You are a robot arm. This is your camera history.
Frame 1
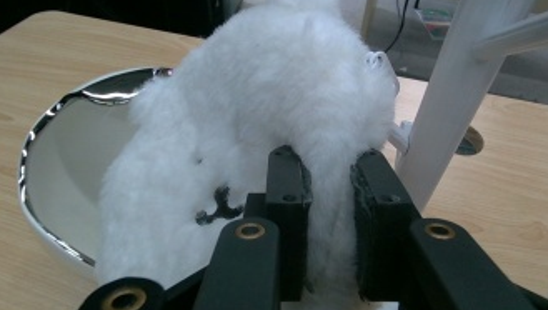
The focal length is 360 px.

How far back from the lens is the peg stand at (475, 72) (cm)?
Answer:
The peg stand at (475, 72) sits 12.3 centimeters from the camera.
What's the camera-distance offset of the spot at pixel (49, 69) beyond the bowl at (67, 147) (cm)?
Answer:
The distance from the camera to the spot at pixel (49, 69) exceeds that to the bowl at (67, 147) by 19.9 centimeters.
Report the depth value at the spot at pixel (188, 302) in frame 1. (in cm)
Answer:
The camera is separated from the spot at pixel (188, 302) in frame 1 by 6.5 centimeters.
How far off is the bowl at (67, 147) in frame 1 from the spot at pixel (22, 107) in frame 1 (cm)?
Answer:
In the real scene, the spot at pixel (22, 107) in frame 1 and the bowl at (67, 147) in frame 1 are separated by 20.8 centimeters, point to point.
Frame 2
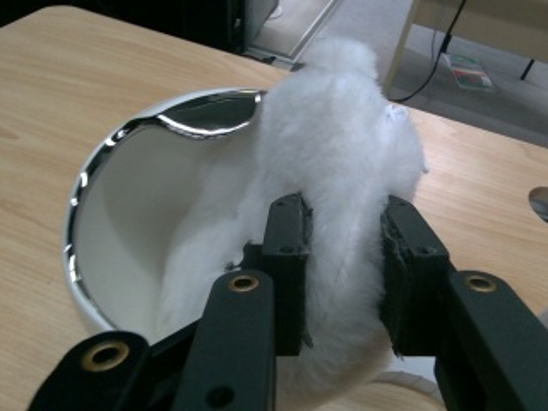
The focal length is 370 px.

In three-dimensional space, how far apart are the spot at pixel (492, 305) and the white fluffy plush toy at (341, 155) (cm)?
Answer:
The direct distance between the spot at pixel (492, 305) and the white fluffy plush toy at (341, 155) works out to 5.0 centimeters.
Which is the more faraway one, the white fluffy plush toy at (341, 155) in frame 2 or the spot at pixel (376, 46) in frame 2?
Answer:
Comparing how far the white fluffy plush toy at (341, 155) in frame 2 and the spot at pixel (376, 46) in frame 2 are from the camera, the farther is the spot at pixel (376, 46) in frame 2.
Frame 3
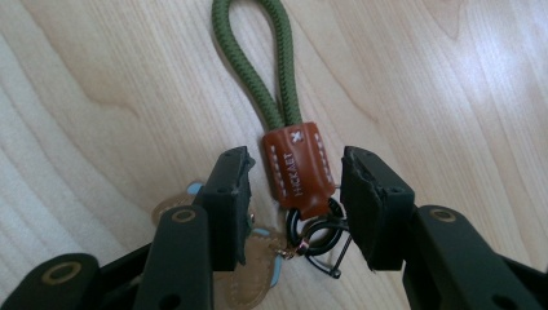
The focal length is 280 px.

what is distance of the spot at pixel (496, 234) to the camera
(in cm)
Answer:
Measured from the camera, the spot at pixel (496, 234) is 15.2 centimeters away.
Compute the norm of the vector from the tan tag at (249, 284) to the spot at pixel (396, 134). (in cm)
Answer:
In the real scene, the tan tag at (249, 284) and the spot at pixel (396, 134) are separated by 9.7 centimeters, point to point.
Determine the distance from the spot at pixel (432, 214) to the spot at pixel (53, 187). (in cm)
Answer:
The segment joining the spot at pixel (432, 214) and the spot at pixel (53, 187) has a length of 12.8 centimeters.
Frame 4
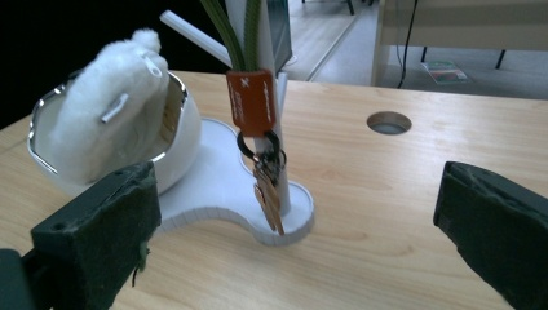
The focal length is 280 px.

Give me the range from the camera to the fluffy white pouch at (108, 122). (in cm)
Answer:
The fluffy white pouch at (108, 122) is at a depth of 17.6 centimeters.
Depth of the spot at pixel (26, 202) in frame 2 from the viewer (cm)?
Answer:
The depth of the spot at pixel (26, 202) in frame 2 is 26.1 centimeters.
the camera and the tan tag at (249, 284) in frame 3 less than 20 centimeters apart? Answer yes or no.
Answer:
yes
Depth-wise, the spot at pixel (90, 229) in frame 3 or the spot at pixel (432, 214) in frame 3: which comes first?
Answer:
In the comparison between the spot at pixel (90, 229) in frame 3 and the spot at pixel (432, 214) in frame 3, the closer to the camera is the spot at pixel (432, 214) in frame 3.
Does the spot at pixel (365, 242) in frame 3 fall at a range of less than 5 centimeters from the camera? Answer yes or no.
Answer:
no
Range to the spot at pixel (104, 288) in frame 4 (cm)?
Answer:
In camera coordinates, the spot at pixel (104, 288) in frame 4 has a depth of 6.2 centimeters.
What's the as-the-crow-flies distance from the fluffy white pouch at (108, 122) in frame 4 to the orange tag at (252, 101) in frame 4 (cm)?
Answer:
The distance of the fluffy white pouch at (108, 122) in frame 4 from the orange tag at (252, 101) in frame 4 is about 10.3 centimeters.
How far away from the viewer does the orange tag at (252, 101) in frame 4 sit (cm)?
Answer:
The orange tag at (252, 101) in frame 4 has a depth from the camera of 13.4 centimeters.
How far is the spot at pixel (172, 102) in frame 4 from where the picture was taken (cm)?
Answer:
The spot at pixel (172, 102) in frame 4 has a depth from the camera of 27.7 centimeters.
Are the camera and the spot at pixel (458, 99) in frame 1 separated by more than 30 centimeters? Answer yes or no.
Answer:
no
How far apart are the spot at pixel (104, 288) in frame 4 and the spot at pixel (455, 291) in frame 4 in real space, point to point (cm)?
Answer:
The distance separating the spot at pixel (104, 288) in frame 4 and the spot at pixel (455, 291) in frame 4 is roughly 20.5 centimeters.
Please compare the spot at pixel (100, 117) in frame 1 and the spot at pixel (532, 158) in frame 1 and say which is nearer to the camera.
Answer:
From the camera's viewpoint, the closer of the spot at pixel (100, 117) in frame 1 and the spot at pixel (532, 158) in frame 1 is the spot at pixel (100, 117) in frame 1.
